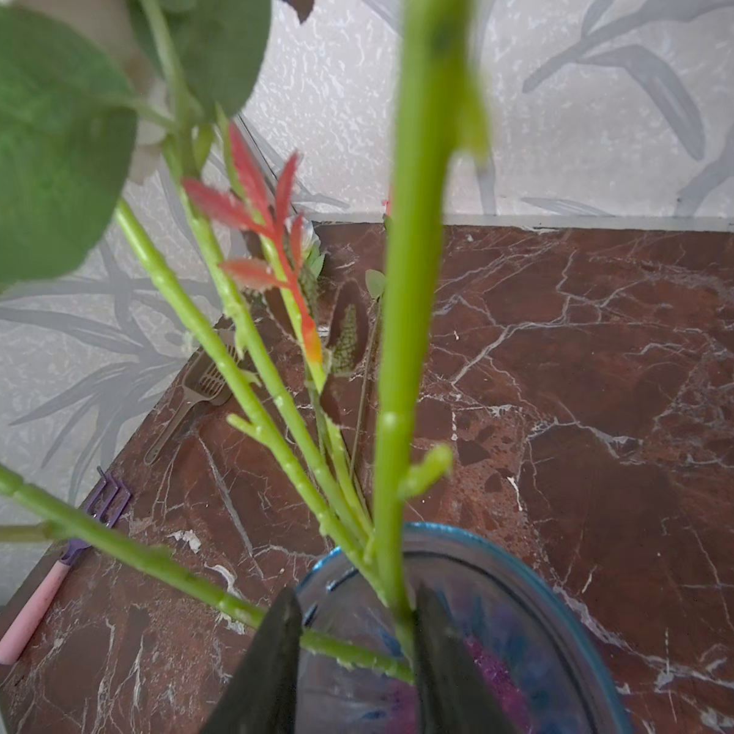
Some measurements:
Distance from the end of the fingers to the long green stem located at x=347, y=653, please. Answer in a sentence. Distance is 4.8 centimetres.
